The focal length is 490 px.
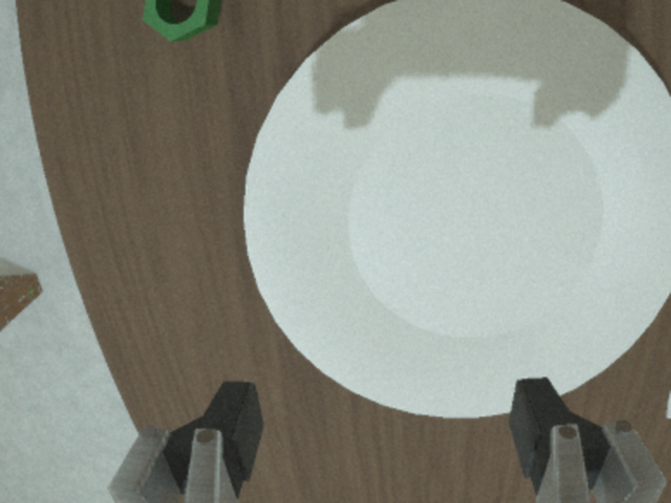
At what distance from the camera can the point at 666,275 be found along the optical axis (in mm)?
221

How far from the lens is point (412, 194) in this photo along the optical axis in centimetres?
23.3

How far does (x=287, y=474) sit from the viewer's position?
332mm

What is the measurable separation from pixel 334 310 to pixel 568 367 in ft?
0.45

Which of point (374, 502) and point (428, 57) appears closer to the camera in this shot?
point (428, 57)

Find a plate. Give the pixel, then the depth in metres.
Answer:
(469,199), 0.231 metres

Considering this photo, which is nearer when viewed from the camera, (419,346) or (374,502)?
(419,346)

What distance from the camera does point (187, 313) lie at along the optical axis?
0.28 metres

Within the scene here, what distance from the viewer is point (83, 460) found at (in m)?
1.84

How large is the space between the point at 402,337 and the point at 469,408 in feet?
0.20

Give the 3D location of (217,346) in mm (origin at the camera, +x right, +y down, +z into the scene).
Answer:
(-73, 57, 289)

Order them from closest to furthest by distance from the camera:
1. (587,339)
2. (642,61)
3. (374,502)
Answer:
(642,61) → (587,339) → (374,502)

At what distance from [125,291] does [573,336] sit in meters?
0.27

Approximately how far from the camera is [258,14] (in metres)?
0.21

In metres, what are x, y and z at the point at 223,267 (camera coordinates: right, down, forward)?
(-0.062, 0.008, 0.266)

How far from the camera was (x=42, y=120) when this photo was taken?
24.0 cm

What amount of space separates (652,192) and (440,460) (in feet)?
0.73

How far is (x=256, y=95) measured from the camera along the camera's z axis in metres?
0.23
